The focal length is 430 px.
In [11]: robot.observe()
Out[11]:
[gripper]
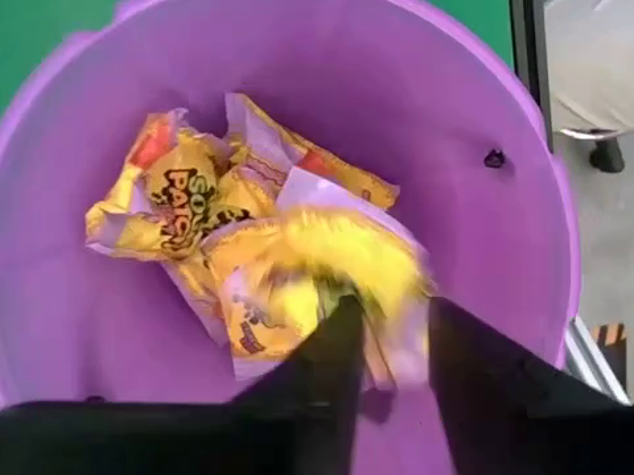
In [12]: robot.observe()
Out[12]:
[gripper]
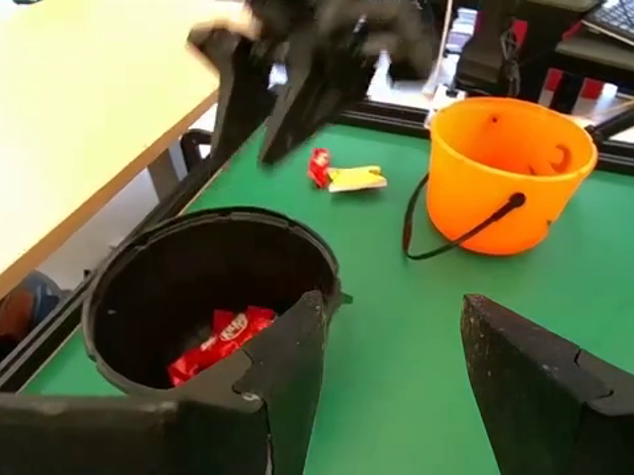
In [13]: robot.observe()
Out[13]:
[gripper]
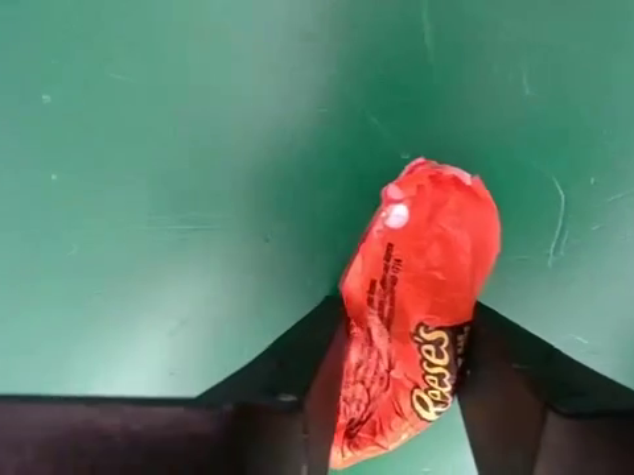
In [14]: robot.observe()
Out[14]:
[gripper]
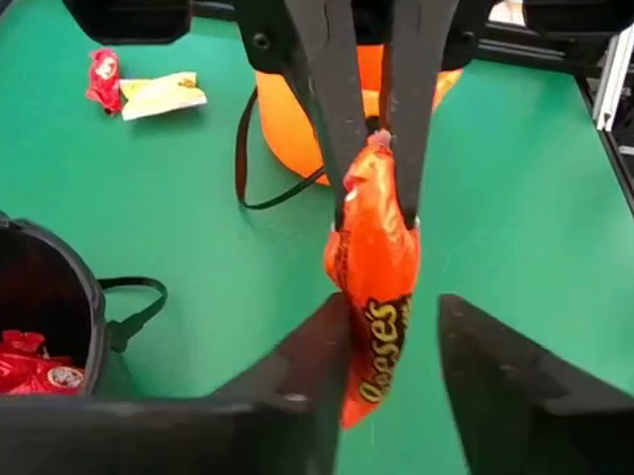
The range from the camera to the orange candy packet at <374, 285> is 9 cm.
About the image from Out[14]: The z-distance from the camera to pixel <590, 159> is 49 cm.
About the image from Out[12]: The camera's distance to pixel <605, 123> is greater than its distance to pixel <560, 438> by 54 cm.
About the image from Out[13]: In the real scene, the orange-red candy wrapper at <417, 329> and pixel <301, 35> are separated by 6 cm, point to point.
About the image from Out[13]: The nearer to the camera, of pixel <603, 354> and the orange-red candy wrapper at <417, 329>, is the orange-red candy wrapper at <417, 329>.
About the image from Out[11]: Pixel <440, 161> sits 17 cm from the camera.
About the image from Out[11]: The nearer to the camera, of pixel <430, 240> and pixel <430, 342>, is pixel <430, 342>.
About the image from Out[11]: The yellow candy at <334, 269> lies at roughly 11 cm from the camera.
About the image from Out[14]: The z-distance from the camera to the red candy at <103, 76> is 44 cm.
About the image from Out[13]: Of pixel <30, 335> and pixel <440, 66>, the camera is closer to pixel <440, 66>.
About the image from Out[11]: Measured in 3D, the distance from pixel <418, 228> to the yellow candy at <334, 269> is 10 cm.
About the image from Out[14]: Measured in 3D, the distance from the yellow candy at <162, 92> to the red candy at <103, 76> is 6 cm.
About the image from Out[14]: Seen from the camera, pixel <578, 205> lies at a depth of 45 cm.
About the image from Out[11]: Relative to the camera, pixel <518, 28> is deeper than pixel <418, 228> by 5 cm.
